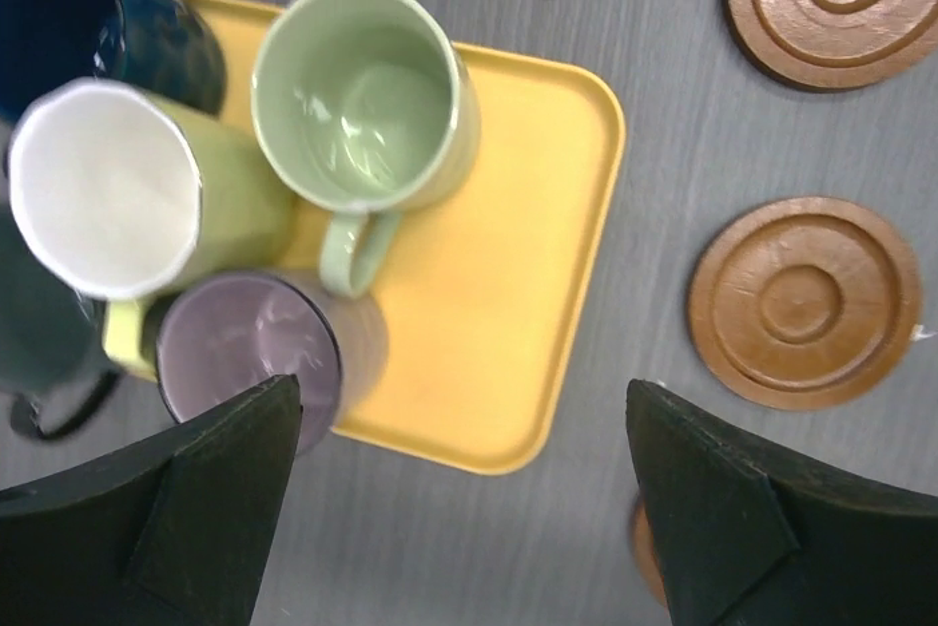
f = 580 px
Tell me if the wooden coaster at <803, 298> would slide into a 5.7 inches opening without touching the sides. True or false?

True.

Tell me the distance from the viewpoint to the tray. Measure in inches.

12.6 inches.

Tell me the distance between the camera and the pale green mug at <364, 94>. Measure in inches.

12.1 inches.

Give me the range from the camera to the wooden coaster at <803, 298>. Measure in inches.

11.6 inches.

